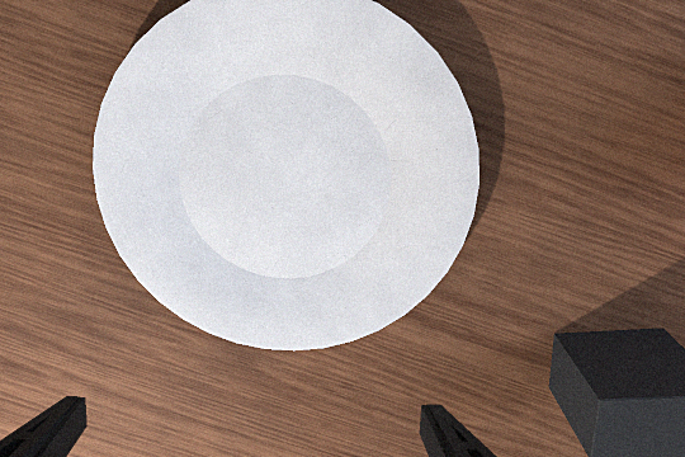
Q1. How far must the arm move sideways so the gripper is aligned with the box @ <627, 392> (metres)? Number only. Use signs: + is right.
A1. +0.21

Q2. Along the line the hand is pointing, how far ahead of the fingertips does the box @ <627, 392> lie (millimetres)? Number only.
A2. 137

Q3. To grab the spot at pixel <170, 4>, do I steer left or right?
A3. left

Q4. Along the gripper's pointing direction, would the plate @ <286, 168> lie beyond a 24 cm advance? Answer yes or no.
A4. No.

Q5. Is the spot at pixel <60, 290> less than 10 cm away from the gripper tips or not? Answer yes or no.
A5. No.

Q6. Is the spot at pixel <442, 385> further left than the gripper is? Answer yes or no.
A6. No.

